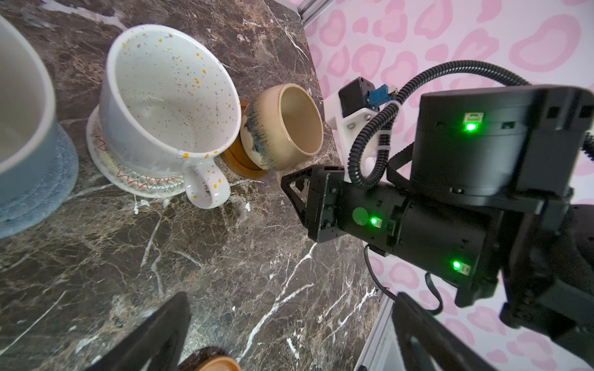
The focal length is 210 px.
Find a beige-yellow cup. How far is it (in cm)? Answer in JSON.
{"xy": [281, 132], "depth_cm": 22.8}
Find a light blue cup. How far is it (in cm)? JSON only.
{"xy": [42, 186], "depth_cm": 15.6}
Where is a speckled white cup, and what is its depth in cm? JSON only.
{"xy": [170, 111], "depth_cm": 22.6}
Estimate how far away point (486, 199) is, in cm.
11.8
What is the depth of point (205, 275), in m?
0.236
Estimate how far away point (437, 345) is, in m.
0.066
